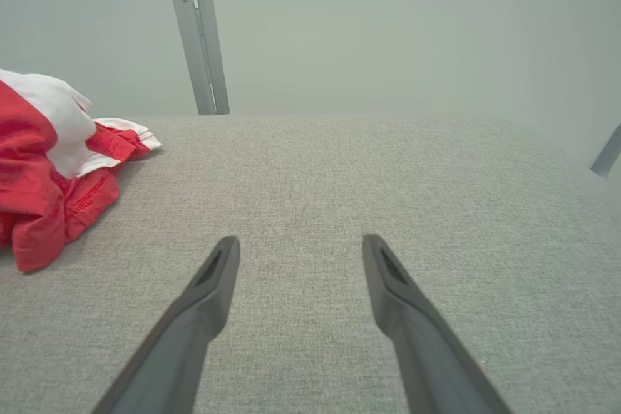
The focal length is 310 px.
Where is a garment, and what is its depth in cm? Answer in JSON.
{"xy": [15, 185], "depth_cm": 18.1}
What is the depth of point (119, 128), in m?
0.293
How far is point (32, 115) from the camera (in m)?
0.192
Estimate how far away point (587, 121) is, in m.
0.699
